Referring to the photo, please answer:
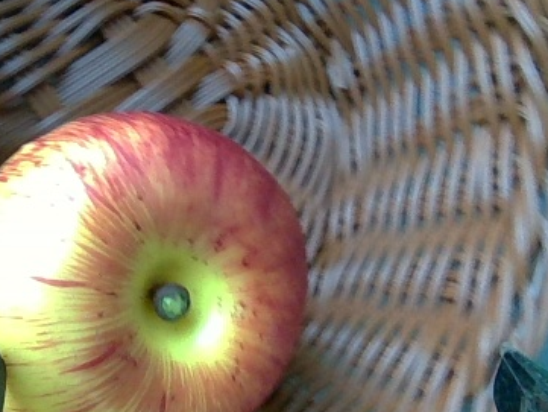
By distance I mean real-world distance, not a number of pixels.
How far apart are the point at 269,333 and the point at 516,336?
0.216 ft

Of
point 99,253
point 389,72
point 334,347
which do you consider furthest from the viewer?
point 389,72

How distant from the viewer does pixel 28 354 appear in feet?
0.324

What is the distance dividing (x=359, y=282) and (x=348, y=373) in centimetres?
3.0

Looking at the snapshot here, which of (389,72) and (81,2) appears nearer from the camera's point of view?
(81,2)

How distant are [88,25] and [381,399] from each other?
13.1 centimetres

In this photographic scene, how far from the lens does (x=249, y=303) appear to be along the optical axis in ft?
0.390

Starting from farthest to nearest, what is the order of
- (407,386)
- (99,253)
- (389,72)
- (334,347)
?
(389,72)
(334,347)
(407,386)
(99,253)

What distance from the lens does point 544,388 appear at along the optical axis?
0.093m

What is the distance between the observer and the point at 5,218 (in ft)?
0.340

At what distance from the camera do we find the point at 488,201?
0.551ft

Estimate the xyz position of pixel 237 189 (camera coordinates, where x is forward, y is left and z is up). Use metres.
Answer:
(0.118, 0.007, 0.003)

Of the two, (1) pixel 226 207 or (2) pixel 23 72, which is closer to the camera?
(1) pixel 226 207

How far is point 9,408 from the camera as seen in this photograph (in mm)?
103

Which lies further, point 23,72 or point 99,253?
point 23,72

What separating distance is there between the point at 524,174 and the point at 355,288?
0.178 feet

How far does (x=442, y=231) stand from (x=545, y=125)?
37mm

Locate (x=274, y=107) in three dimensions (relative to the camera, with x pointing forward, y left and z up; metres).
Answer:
(0.198, 0.000, 0.031)

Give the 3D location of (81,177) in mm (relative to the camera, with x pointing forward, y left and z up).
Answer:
(105, 34, 5)

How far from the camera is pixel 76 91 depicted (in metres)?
0.172

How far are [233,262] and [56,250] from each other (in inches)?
1.33

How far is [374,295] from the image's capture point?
0.581 ft

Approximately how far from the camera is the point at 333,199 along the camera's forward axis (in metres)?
0.203
